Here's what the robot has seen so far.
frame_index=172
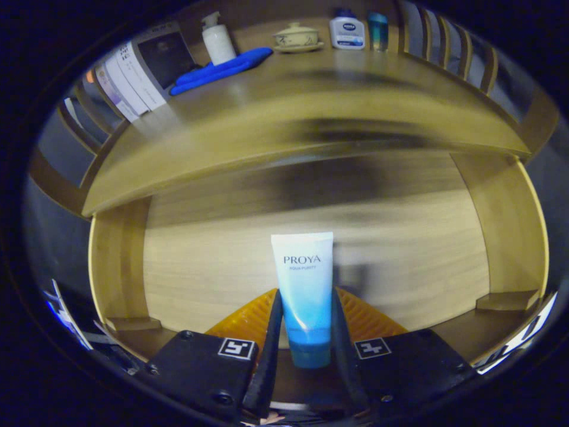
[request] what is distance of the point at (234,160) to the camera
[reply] 3.8 in
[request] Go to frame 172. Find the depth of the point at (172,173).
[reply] 4.1 in
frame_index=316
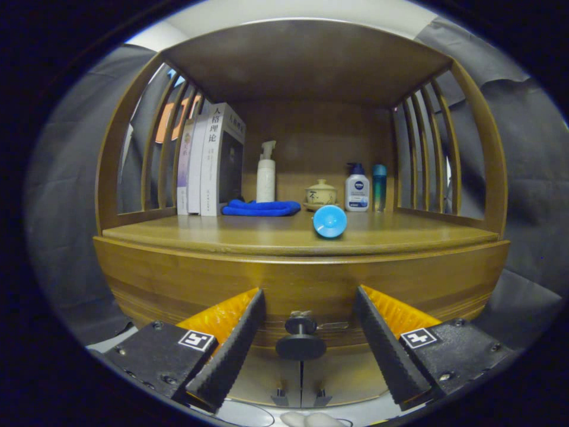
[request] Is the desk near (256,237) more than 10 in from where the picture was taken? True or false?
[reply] False
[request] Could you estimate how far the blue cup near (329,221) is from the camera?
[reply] 6.8 in
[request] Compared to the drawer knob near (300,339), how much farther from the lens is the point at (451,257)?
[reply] 1.0 in
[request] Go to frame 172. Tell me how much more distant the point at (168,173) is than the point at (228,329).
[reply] 0.9 in
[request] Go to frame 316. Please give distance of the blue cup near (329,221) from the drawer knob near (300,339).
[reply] 4.7 in
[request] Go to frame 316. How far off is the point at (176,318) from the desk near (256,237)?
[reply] 5.7 in
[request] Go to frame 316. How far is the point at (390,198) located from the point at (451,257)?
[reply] 15.5 in
